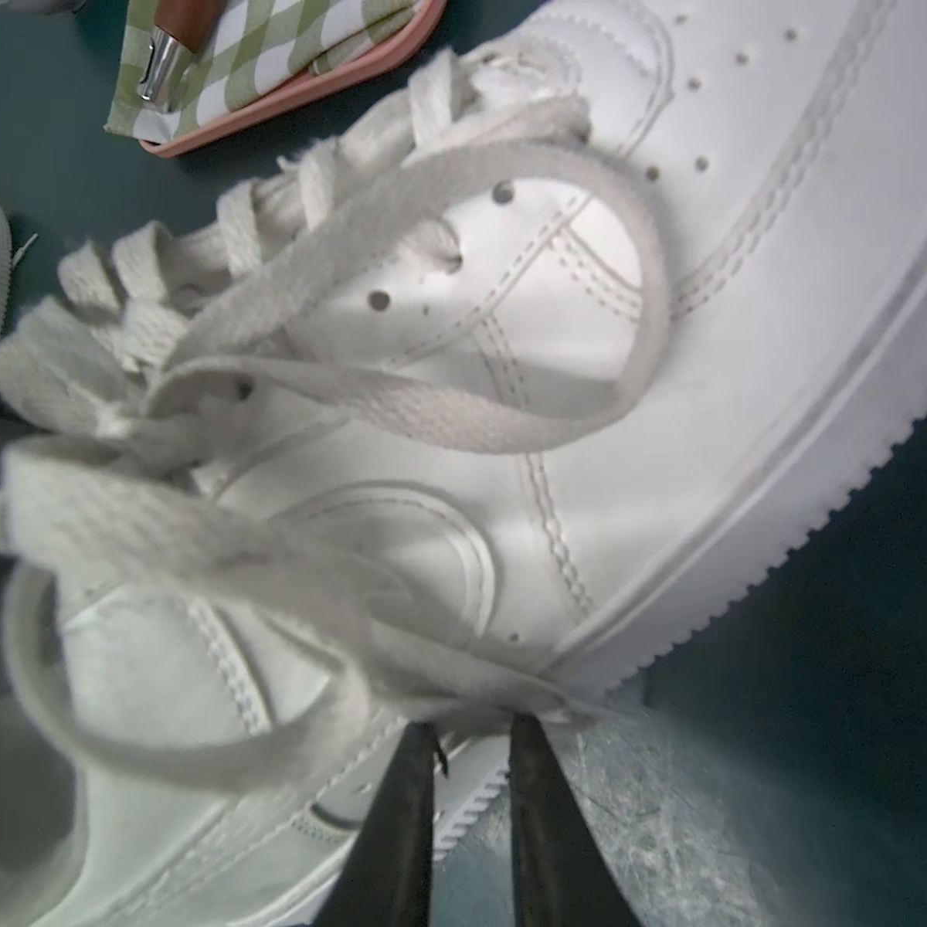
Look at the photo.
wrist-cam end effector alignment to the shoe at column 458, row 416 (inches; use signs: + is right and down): +0.0, -2.2
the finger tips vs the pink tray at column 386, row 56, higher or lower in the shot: lower
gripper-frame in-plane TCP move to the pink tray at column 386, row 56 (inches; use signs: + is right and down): -1.2, -5.1
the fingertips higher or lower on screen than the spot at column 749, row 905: higher
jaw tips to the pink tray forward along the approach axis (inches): 7.9
